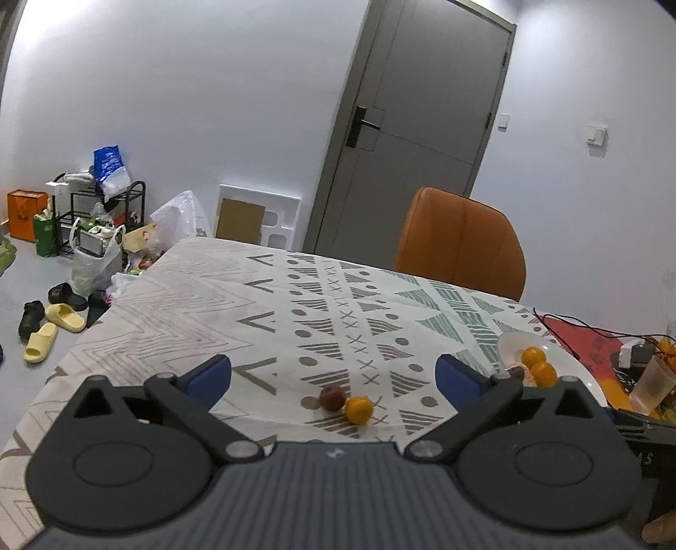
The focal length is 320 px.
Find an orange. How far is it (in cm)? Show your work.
Position in the image: (358, 407)
Endpoints: (344, 410), (373, 410)
Size in the image = 373 - 344 = 29 px
Real size ≈ 2.4 cm
Depth = focal length * real size / size in the image = 320 * 2.4 / 29 = 26.5 cm
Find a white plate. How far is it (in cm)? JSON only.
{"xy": [512, 344], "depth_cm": 39.0}
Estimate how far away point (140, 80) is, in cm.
121.1
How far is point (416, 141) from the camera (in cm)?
155.6
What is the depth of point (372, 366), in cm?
31.3
